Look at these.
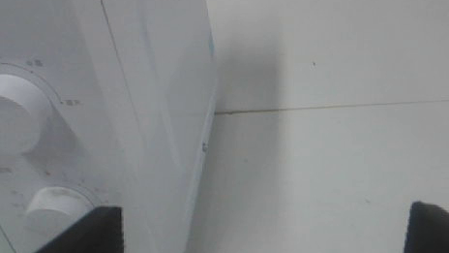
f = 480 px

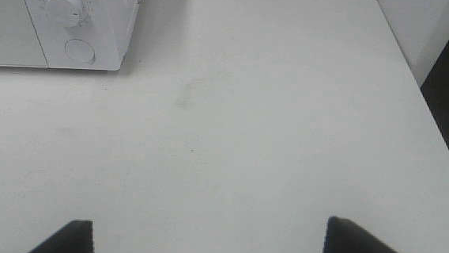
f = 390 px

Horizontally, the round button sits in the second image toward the left.
